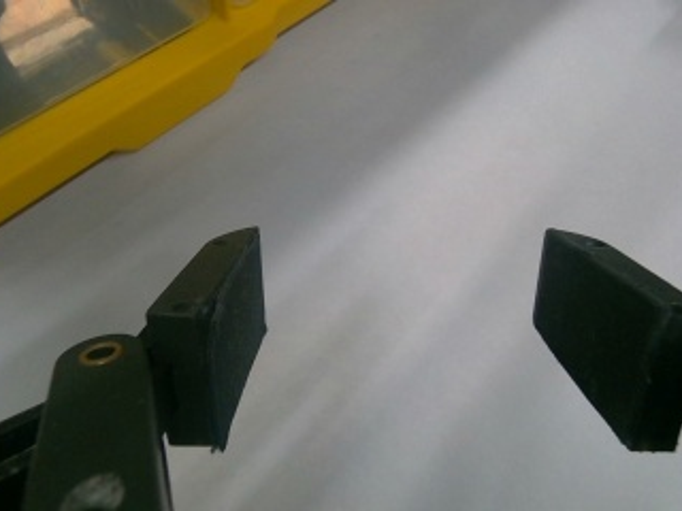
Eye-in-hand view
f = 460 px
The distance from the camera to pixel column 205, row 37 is 7.1 inches.
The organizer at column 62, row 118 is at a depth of 6.1 inches.
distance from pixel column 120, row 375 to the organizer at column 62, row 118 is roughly 5.0 inches
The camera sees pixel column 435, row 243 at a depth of 7.2 inches.
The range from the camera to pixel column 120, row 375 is 2.6 inches.
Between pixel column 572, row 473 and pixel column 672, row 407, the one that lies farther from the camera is pixel column 572, row 473.
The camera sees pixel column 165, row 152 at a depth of 7.3 inches.
